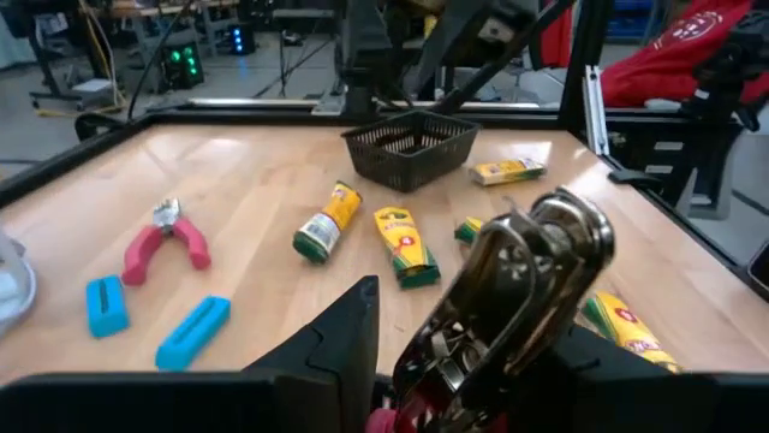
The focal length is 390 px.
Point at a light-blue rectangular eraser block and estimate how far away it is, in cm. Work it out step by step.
Position in the image: (194, 334)
Edges: (182, 323), (205, 345)
Apparent size = √((205 − 182)² + (345 − 323)²) = 32 px
Physical size ≈ 2.2 cm
Distance from the camera = focal length × physical size ÷ apparent size = 390 × 2.2 ÷ 32 = 26.8 cm
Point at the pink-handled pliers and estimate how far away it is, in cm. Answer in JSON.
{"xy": [170, 223], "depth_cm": 36.4}
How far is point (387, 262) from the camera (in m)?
0.34
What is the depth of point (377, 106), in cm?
67.9
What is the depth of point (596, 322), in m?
0.25
